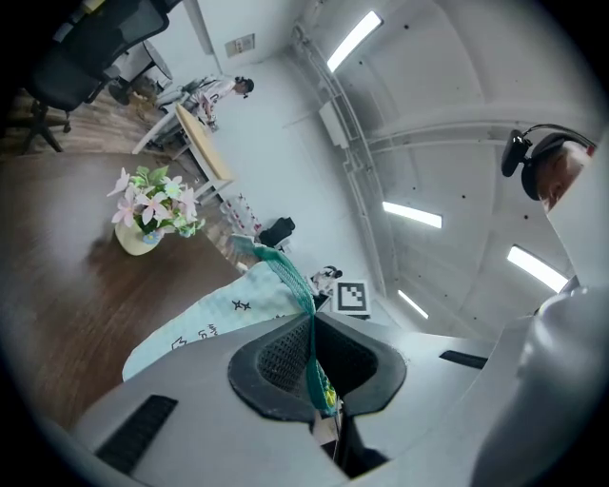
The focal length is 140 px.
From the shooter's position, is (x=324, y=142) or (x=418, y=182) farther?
(x=324, y=142)

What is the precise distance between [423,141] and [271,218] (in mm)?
3349

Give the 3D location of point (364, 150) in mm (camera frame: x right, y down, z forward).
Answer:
(1207, -1984, 2701)

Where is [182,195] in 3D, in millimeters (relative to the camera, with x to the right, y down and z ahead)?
(-268, -99, 238)

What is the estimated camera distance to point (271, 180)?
9.718 ft

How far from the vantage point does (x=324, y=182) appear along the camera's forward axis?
3322 mm

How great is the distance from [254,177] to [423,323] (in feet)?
21.564

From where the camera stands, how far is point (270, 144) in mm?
2661

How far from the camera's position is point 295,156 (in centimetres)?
291.0

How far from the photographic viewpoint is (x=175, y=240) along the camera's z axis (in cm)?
37.0

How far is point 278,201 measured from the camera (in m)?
3.173

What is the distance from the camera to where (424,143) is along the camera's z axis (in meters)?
1.580

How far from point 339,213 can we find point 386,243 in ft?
6.538

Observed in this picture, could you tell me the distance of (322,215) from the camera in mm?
3610

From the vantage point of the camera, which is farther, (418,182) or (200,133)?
(418,182)

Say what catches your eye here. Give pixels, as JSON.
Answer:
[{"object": "pouch", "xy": [214, 319]}]

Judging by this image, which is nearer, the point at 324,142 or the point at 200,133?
the point at 200,133

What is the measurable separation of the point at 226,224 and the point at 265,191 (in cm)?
109.7
